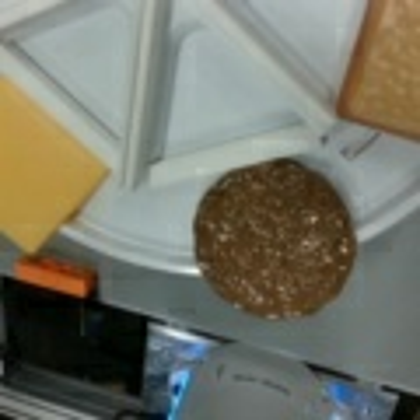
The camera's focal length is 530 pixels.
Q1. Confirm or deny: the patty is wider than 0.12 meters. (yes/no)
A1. no

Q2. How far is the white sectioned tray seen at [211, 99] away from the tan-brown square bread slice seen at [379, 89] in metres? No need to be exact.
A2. 0.07

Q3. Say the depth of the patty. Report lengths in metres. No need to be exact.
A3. 0.23

